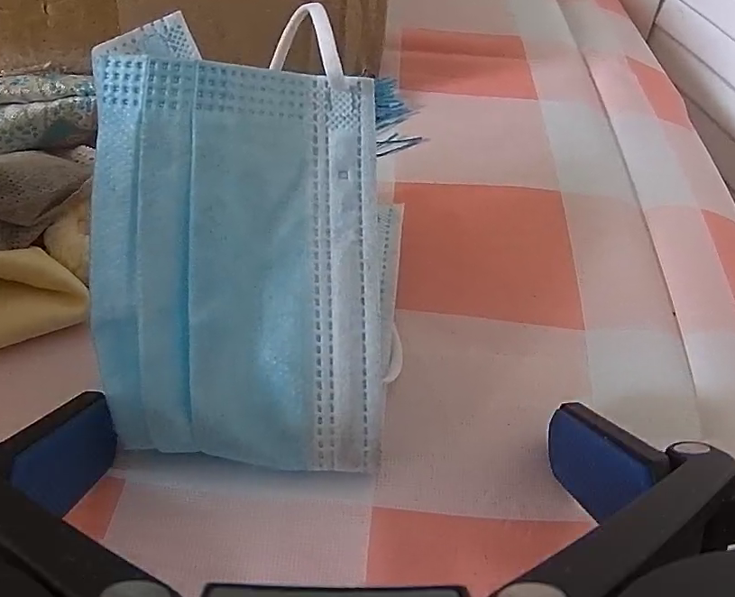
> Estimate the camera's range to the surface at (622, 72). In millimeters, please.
Looks like 282mm.
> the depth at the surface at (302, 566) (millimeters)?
It's about 133mm away.
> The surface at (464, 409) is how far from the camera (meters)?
Its depth is about 0.162m.
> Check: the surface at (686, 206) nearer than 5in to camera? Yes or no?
No.
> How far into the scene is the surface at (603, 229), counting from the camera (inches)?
Close to 8.2in.
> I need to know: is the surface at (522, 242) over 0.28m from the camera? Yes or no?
No.
